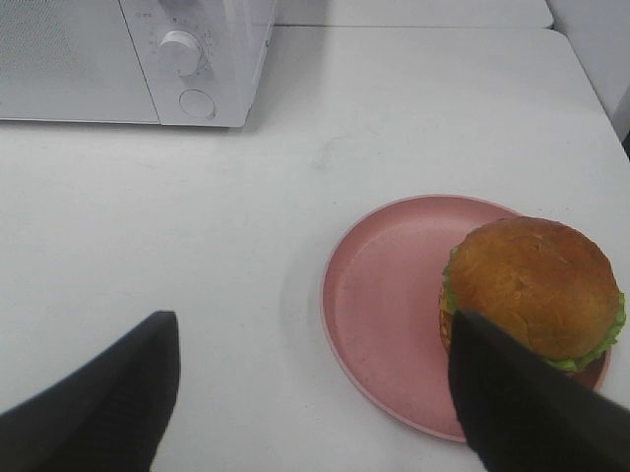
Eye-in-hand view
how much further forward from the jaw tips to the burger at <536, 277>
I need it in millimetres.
160 millimetres.

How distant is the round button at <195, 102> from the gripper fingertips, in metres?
0.43 metres.

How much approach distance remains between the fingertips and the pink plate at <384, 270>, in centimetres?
27 centimetres.

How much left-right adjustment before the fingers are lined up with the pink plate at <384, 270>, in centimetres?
Right 6 centimetres.

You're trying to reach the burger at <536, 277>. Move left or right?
Right.

